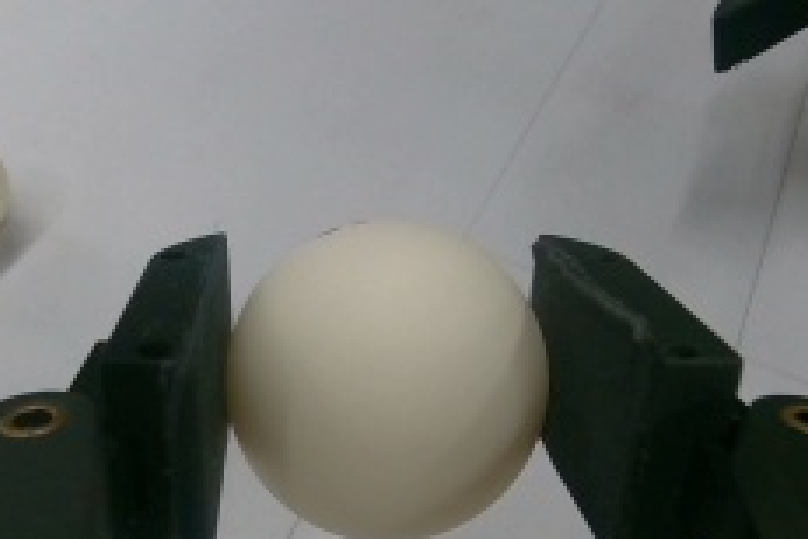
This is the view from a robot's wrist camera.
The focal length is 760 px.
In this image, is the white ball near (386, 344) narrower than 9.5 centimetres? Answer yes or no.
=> Yes.
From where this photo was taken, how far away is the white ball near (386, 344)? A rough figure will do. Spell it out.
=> Ten centimetres.
